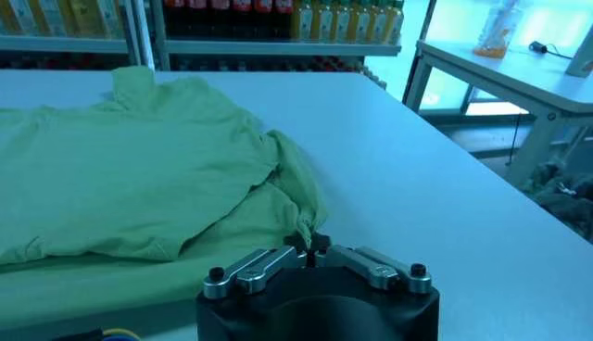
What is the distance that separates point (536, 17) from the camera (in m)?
1.87

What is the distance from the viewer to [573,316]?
0.23m

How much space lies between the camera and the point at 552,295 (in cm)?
24.4

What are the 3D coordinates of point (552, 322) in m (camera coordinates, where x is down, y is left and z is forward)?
(0.108, -0.185, 0.223)

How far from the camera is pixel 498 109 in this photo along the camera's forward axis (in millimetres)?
2399

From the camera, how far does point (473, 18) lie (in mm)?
1788

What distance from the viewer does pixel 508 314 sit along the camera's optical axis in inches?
8.91

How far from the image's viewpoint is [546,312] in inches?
9.06

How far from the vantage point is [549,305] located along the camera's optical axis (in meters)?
0.23

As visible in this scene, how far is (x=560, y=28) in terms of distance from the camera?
190.6 centimetres

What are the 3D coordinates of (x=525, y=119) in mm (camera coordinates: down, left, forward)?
(-444, -1799, 2427)
